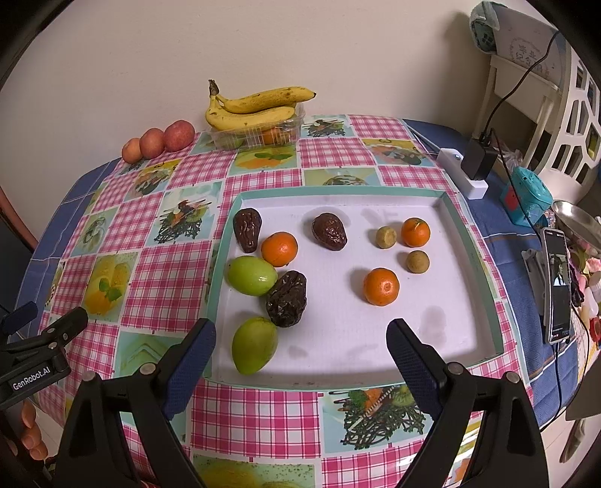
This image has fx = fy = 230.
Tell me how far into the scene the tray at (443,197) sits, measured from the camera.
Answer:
27.8 cm
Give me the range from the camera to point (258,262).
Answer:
22.4 cm
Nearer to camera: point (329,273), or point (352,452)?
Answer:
point (352,452)
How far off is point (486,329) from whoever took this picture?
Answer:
18.5 cm
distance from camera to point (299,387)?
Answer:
18.6 cm
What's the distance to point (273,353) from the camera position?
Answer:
18.7 cm
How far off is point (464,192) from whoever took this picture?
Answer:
31.3 cm
